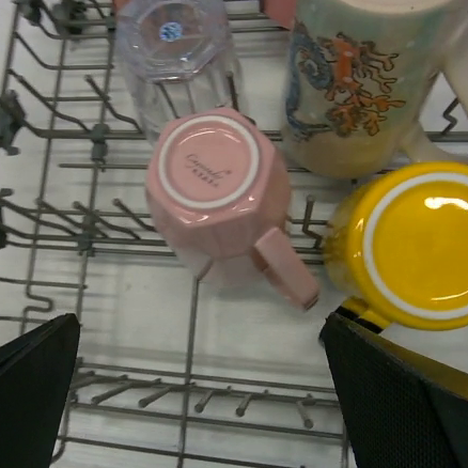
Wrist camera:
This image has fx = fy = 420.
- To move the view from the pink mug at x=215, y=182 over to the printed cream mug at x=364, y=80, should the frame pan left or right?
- Right.
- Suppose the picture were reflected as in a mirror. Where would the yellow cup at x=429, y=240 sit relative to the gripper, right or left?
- Left.
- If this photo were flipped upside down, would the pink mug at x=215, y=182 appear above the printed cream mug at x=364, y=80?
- Yes.
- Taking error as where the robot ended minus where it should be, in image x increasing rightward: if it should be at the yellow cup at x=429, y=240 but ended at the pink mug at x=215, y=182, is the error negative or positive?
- Negative.
